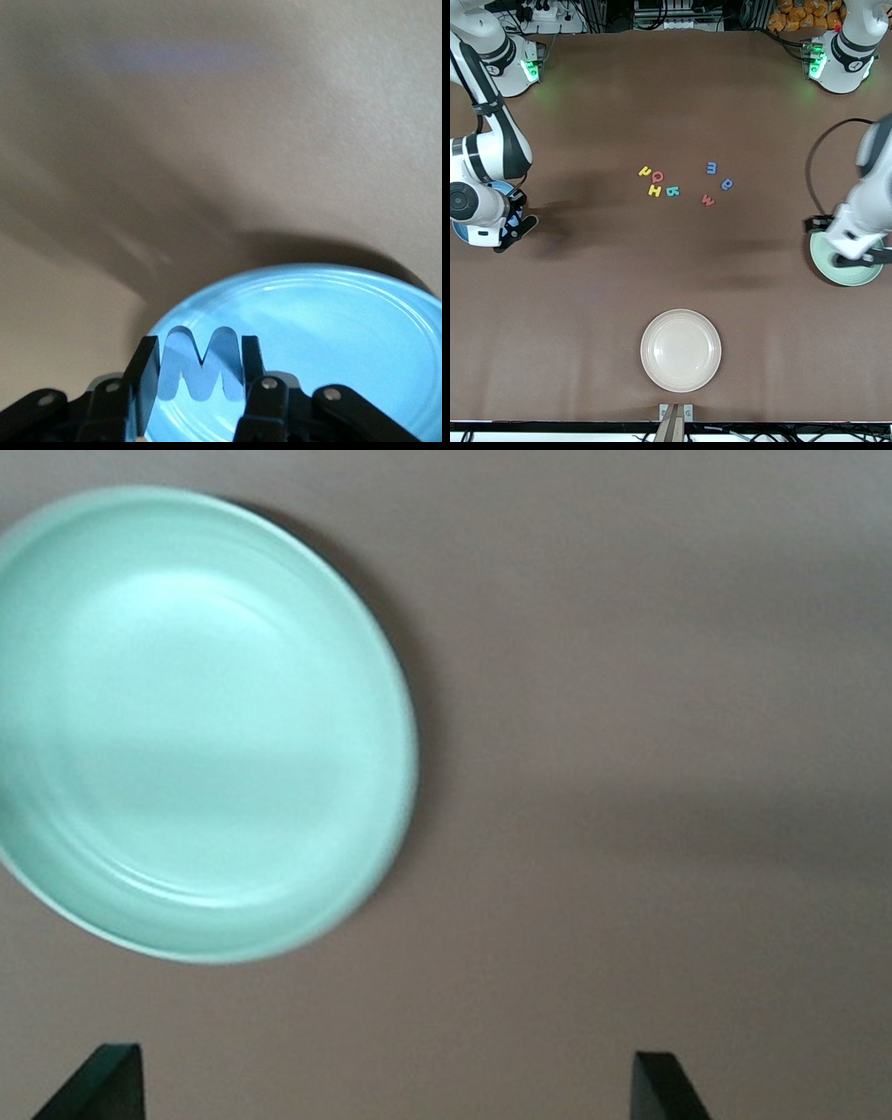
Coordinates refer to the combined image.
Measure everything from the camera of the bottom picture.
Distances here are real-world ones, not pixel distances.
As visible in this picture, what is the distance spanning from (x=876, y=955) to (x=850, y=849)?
0.179 feet

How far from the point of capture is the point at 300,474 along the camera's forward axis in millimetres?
325

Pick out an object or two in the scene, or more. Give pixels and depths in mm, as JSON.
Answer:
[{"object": "green plate", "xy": [178, 718], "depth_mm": 356}]

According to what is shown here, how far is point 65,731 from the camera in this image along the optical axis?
362 millimetres

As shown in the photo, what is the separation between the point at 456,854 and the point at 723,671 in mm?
137

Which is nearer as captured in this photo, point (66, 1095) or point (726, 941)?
point (66, 1095)

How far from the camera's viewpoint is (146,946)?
369 mm

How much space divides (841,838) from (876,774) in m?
0.03

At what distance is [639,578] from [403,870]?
0.529ft

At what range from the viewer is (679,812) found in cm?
35.5

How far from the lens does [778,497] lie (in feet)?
1.03

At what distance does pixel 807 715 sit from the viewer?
338 millimetres

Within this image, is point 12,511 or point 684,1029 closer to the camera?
point 12,511

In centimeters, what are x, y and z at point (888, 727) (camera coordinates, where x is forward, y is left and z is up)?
(33.6, -18.0, 2.3)

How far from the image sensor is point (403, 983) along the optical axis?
395 mm

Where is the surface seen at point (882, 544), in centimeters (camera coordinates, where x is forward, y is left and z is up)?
(31.5, -16.7, 9.2)

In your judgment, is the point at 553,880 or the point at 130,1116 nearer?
the point at 130,1116

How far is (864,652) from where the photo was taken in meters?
0.33
